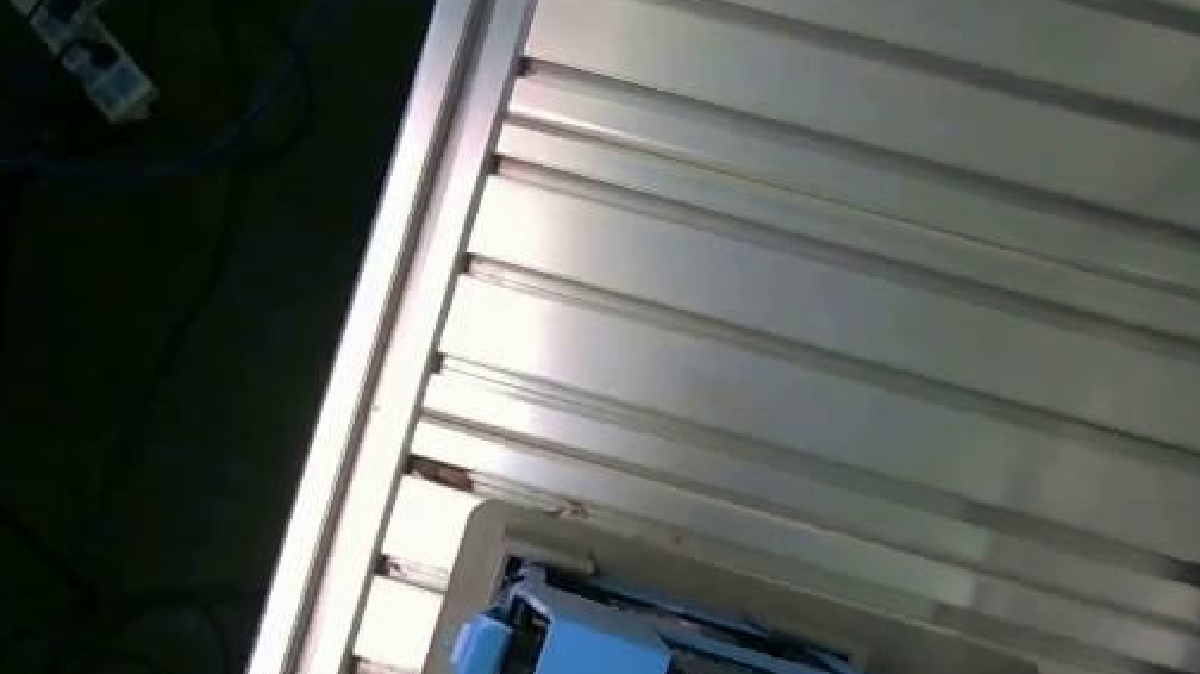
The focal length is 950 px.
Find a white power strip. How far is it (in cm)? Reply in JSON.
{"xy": [94, 55], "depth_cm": 120.5}
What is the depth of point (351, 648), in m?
0.360
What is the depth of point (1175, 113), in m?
0.348
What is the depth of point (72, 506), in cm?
120.9
